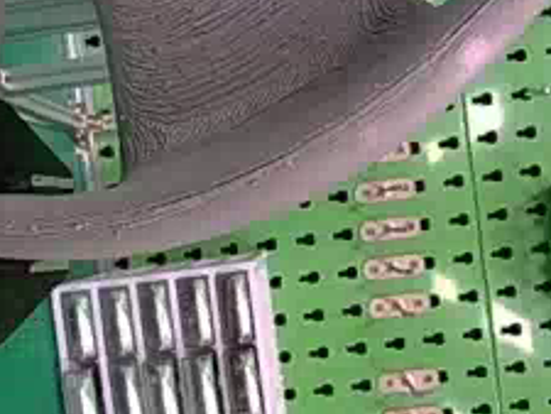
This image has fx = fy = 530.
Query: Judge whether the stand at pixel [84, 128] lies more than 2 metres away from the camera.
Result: No.
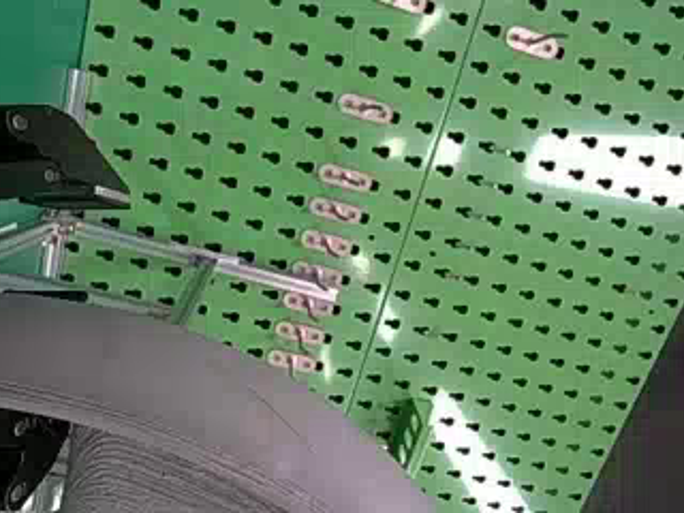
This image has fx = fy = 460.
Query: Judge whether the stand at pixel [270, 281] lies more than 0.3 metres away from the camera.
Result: Yes.
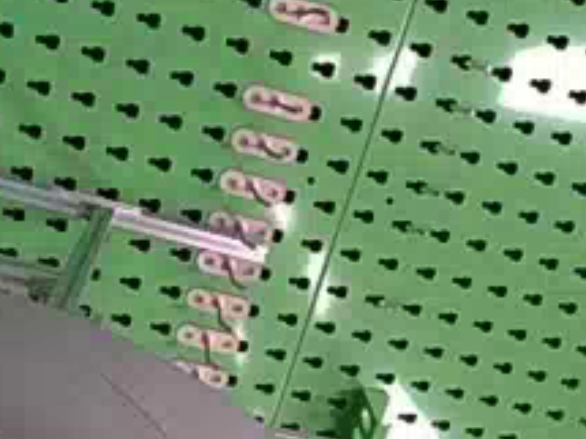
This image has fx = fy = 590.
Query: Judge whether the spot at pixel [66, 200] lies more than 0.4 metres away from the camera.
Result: Yes.
